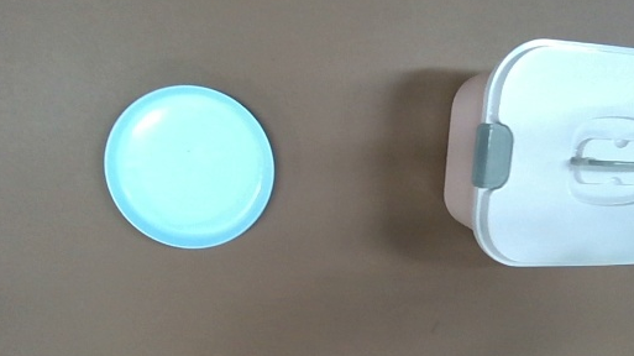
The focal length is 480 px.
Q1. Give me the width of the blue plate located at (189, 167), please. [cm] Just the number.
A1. 18.8

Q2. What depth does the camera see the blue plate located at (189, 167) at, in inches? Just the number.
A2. 22.0

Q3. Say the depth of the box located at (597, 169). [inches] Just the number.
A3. 20.5

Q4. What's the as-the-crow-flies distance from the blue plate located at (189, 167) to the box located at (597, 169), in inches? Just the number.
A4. 18.1

